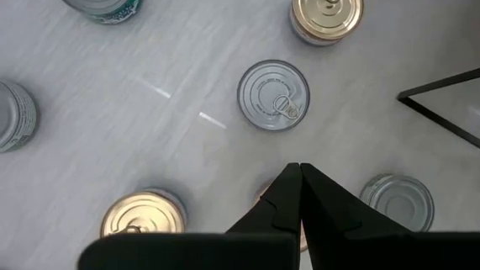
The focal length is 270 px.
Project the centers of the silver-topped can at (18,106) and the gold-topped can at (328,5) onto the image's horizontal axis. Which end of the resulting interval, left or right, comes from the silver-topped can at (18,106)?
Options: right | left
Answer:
left
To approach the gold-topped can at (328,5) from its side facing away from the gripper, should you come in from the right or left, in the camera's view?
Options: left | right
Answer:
right
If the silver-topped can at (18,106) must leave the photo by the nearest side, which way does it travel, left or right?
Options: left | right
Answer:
left
